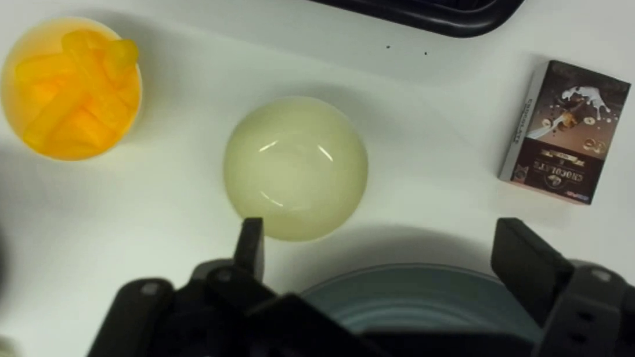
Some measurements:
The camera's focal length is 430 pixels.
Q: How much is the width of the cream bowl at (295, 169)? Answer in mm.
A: Roughly 94 mm.
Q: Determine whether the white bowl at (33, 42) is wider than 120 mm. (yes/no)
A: no
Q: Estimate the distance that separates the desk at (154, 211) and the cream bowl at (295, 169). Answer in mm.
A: About 99 mm.
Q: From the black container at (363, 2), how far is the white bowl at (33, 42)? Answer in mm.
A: The distance is about 186 mm.
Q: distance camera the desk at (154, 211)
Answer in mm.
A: Depth: 285 mm.
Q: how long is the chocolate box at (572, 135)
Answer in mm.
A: It's 76 mm long.
